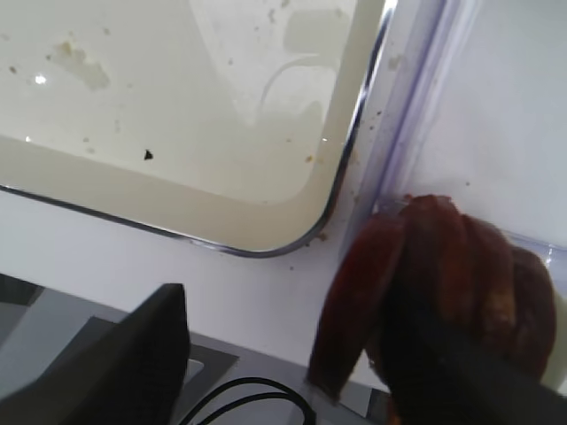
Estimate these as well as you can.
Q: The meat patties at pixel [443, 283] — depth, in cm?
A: about 10.3 cm
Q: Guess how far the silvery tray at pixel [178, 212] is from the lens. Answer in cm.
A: about 16.2 cm
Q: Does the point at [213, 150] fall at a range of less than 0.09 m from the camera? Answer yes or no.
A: no
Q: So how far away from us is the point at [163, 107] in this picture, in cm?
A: about 16.4 cm
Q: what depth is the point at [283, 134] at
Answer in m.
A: about 0.160 m
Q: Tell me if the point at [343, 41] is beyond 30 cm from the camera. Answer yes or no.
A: no
